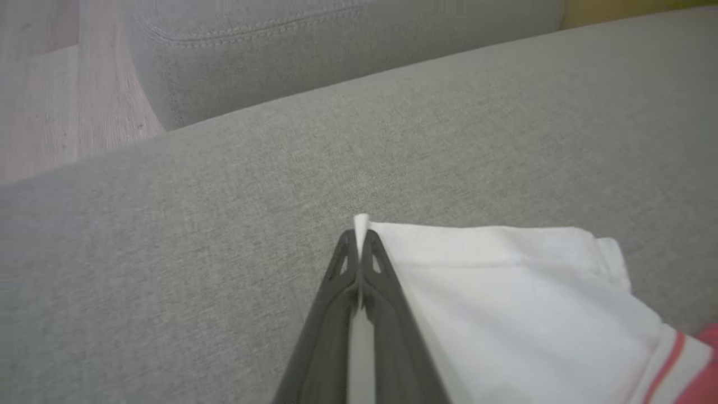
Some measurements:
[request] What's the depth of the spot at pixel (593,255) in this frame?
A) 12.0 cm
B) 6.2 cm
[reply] A
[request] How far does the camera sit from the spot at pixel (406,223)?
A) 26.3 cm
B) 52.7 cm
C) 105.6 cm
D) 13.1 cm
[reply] D
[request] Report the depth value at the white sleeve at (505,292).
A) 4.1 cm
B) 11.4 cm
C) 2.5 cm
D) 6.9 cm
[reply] B
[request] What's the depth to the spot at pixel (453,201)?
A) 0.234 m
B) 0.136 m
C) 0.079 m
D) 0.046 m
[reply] B
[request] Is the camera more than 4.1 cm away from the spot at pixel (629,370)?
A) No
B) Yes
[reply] B
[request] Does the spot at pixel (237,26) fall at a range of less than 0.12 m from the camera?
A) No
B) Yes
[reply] A
